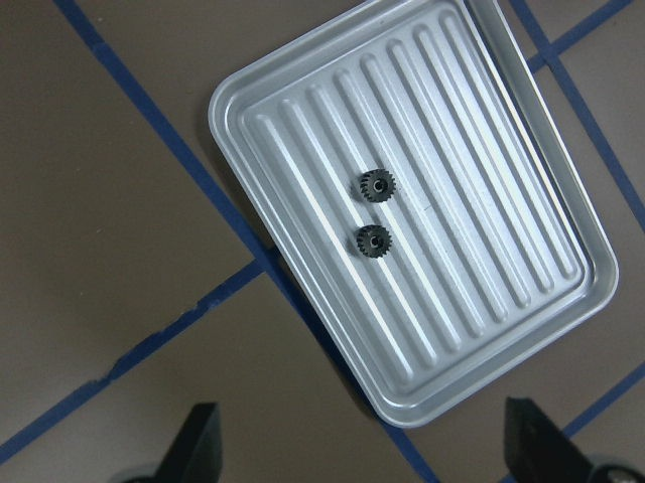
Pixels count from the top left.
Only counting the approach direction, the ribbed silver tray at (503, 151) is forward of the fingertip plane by 170 mm.
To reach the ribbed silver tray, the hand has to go right.
